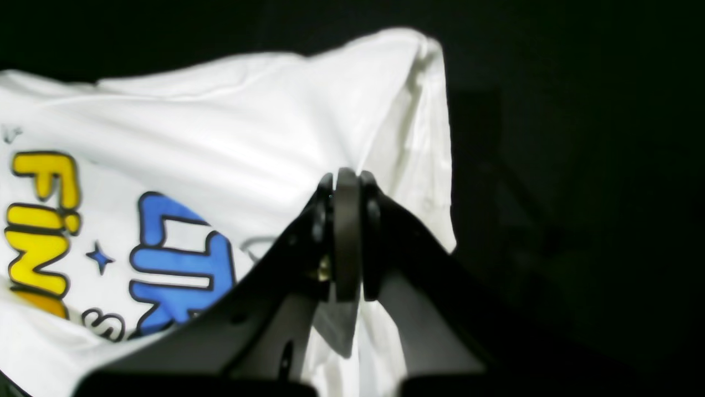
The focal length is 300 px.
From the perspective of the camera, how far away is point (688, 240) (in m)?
0.187

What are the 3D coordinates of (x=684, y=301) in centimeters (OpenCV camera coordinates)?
(20.9, 6.5, 18.7)

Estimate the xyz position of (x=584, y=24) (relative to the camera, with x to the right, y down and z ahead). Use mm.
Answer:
(147, -110, 190)

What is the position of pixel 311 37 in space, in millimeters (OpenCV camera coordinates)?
(-27, -106, 201)

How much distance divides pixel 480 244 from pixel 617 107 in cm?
12.2

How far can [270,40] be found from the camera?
0.665 feet

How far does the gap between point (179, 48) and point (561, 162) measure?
0.864 ft

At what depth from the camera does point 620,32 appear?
189 millimetres

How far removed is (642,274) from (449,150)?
0.477 ft

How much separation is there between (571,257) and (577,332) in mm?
49

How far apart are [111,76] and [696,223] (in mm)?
397

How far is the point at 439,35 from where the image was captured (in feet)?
0.643

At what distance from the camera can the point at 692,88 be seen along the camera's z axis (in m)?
0.187

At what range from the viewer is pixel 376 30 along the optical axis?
0.198m

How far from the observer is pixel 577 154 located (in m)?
0.191

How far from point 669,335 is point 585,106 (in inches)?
6.08

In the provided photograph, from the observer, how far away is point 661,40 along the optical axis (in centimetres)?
18.8

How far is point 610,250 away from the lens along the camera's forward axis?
190 mm
